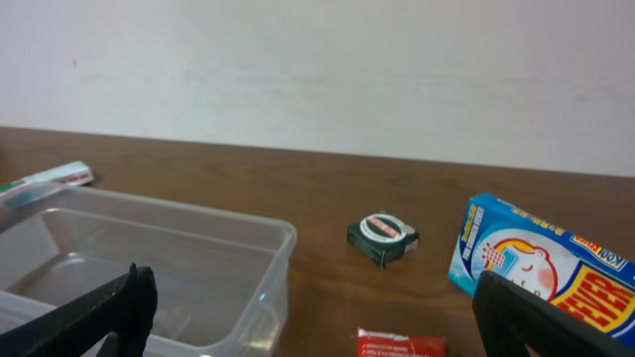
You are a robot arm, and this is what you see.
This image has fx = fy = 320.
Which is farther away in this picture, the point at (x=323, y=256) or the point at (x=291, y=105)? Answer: point at (x=291, y=105)
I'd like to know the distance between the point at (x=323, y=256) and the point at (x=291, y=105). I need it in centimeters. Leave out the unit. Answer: 33.1
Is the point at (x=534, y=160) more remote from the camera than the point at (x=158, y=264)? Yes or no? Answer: yes
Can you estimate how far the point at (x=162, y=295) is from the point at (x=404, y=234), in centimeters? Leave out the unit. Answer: 27.5
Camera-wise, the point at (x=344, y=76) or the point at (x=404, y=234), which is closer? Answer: point at (x=404, y=234)
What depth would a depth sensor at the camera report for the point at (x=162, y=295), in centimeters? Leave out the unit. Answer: 33.6
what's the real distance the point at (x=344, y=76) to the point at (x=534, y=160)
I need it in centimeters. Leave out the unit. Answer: 36.6
